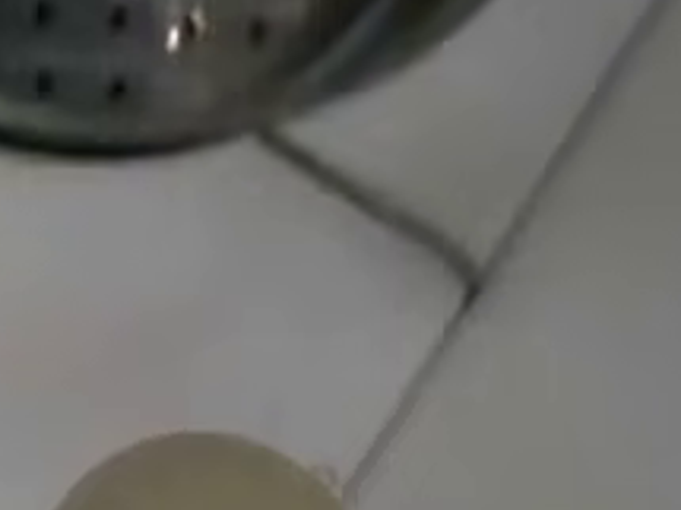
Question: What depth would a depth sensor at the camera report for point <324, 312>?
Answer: 55.5 cm.

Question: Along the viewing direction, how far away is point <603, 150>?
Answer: 64.8 cm.

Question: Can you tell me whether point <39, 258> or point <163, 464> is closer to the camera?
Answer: Point <163, 464>.

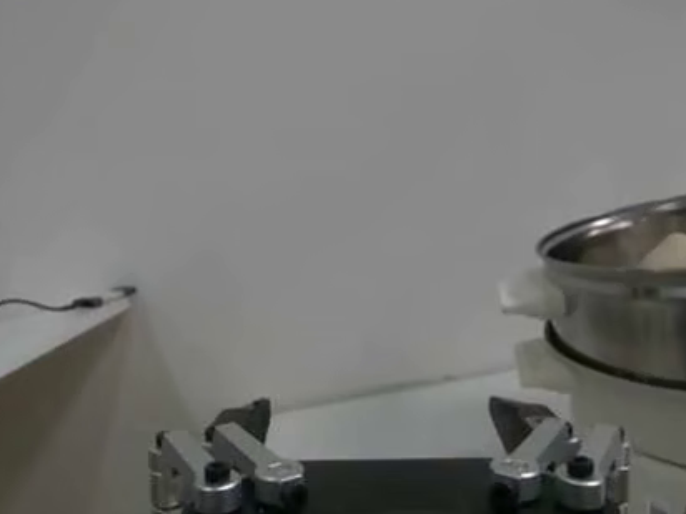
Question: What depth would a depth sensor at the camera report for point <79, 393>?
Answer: 80.3 cm.

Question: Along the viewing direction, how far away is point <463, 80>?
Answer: 69.7 cm.

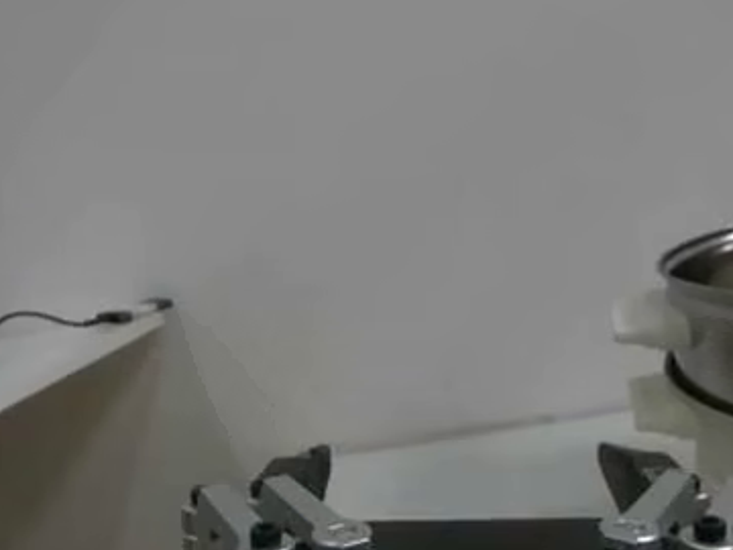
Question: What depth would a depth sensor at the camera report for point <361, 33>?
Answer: 71.7 cm.

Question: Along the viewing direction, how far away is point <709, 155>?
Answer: 68.3 cm.

